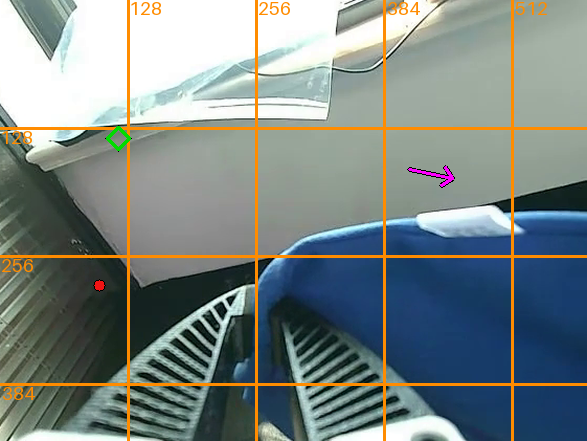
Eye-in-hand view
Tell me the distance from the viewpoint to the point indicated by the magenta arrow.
The camera is 62.0 centimetres from the point indicated by the magenta arrow.
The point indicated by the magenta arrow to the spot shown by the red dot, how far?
roughly 55.2 centimetres
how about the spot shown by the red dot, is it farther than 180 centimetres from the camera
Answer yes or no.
no
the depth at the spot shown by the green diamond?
I'd say 62.3 centimetres.
